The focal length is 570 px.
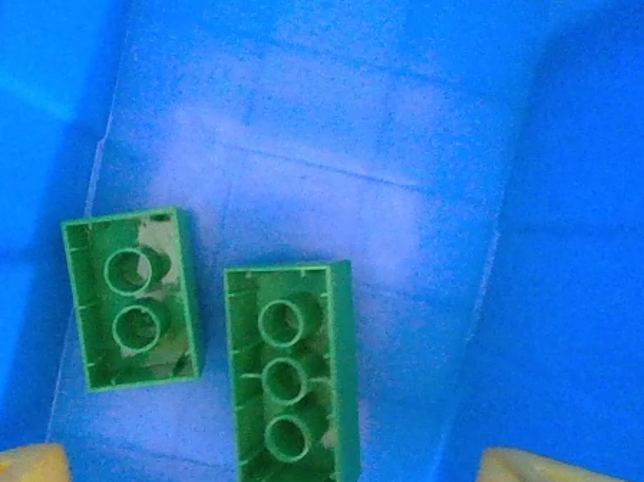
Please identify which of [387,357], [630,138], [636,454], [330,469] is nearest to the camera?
[636,454]

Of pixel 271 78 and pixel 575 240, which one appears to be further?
pixel 271 78

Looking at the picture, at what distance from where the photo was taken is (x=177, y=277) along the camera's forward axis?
6.06 inches

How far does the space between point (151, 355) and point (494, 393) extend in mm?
96

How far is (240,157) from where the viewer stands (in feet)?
0.555

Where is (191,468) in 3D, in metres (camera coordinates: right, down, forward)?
(-0.042, 0.072, 0.173)

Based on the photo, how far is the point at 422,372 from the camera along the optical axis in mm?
180

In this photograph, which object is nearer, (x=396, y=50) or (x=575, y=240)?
(x=575, y=240)

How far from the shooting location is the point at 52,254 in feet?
0.493

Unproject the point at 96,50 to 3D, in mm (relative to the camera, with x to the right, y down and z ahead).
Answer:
(-62, -52, 151)

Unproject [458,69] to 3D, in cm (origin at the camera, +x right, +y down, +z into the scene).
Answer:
(4.0, -5.1, 17.6)

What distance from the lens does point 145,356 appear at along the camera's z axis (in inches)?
6.18

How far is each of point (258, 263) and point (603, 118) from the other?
0.318 ft

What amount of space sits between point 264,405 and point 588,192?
9.9cm

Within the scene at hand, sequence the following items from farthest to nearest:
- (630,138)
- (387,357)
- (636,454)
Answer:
(387,357) > (630,138) > (636,454)

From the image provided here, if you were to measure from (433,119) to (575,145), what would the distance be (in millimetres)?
43

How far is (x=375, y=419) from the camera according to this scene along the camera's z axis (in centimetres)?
17.9

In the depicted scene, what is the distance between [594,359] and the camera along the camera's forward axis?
121 mm

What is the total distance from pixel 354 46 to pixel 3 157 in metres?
0.103

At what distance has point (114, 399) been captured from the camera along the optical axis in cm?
17.0

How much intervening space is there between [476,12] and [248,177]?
83 mm

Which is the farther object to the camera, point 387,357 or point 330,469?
point 387,357

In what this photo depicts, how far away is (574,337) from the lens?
13.0 centimetres
